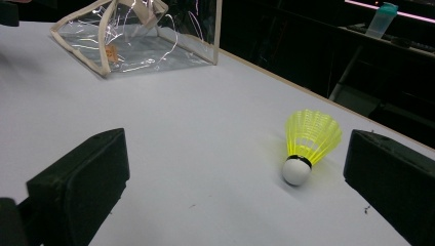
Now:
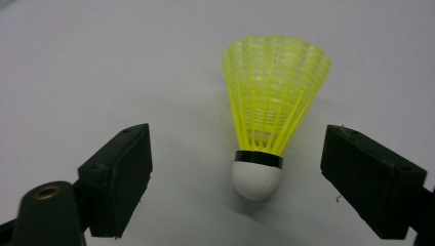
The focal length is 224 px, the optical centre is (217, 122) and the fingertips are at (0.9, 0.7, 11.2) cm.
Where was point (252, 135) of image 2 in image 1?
[299, 149]
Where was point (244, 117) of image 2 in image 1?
[296, 141]
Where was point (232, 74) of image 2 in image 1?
[293, 124]
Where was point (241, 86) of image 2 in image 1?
[297, 128]
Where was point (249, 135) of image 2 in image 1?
[297, 149]
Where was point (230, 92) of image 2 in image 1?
[289, 132]
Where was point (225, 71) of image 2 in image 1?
[288, 123]
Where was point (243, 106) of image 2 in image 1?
[296, 136]
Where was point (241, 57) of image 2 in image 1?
[300, 117]
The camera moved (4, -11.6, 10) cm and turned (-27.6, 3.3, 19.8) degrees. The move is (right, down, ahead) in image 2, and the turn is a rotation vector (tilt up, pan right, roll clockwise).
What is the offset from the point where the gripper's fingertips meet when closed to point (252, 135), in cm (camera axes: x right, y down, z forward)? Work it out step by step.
In image 1: (299, 149)
Lens distortion: small
Without the rotation = (299, 149) rotated by (27.6, -3.3, -19.8) degrees = (276, 9)
Shift in y = 9 − 135 = -126 px
Pixels from centre = 9 − 122 = -113 px
Depth = (focal length × move down − pixels from centre × move ahead) / shift = (224 × (-11.6) − (-113) × 10) / (-126) = (-2598.4 − (-1130)) / (-126) = -1468.4 / (-126) = 11.7 cm
Right of the camera = (x − centre x) × depth / focal length = (252 − 217) × 11.7 / 224 = 1.8 cm
Down from the camera = (y − centre y) × depth / focal length = (135 − 122) × 11.7 / 224 = 0.7 cm
Offset = (right, down, depth) − fingertips = (1.8, 0.7, 11.7) − (0.9, 0.7, 11.2) = (0.9, 0.0, 0.5) cm
Between the fingers? yes
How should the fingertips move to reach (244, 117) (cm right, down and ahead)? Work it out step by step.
In image 1: (296, 141)
Lens distortion: small
Without the rotation = (296, 141) rotated by (27.6, -3.3, -19.8) degrees = (272, 1)
Shift in y = 1 − 117 = -116 px
Pixels from centre = 1 − 122 = -121 px
Depth = (focal length × move down − pixels from centre × move ahead) / shift = (224 × (-11.6) − (-121) × 10) / (-116) = (-2598.4 − (-1210)) / (-116) = -1388.4 / (-116) = 12.0 cm
Right of the camera = (x − centre x) × depth / focal length = (244 − 217) × 12.0 / 224 = 1.4 cm
Down from the camera = (y − centre y) × depth / focal length = (117 − 122) × 12.0 / 224 = -0.3 cm
Offset = (right, down, depth) − fingertips = (1.4, -0.3, 12.0) − (0.9, 0.7, 11.2) = (0.5, -1.0, 0.8) cm
Between the fingers? maybe
